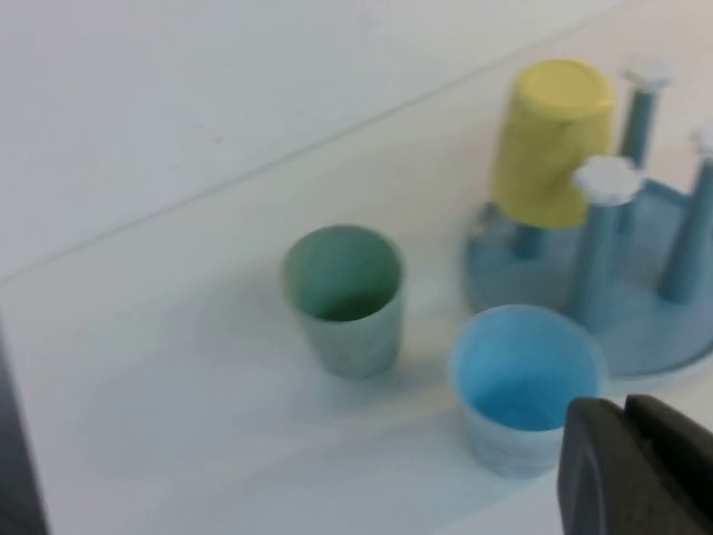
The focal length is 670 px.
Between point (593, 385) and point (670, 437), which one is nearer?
point (670, 437)

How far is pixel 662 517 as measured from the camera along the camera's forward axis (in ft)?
0.247

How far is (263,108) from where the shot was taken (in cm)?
57.9

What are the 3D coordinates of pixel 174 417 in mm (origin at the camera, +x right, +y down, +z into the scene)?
(-123, 98, 468)

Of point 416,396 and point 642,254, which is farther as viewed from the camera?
point 642,254

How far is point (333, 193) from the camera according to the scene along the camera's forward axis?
1.946ft

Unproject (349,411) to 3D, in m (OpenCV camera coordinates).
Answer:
(-0.002, 0.092, 0.455)

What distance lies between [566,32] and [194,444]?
0.536 m

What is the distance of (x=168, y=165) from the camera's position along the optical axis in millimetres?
575

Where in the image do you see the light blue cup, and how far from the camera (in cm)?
(524, 385), 42.5 cm

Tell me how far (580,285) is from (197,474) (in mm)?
277

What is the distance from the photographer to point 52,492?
444mm

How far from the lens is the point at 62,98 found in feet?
1.608

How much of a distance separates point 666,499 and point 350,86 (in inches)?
22.17

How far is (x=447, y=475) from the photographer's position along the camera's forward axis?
0.419 meters

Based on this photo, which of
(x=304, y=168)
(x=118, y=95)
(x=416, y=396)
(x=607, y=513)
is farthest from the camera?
(x=304, y=168)

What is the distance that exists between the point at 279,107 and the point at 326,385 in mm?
256

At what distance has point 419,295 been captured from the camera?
0.511 meters
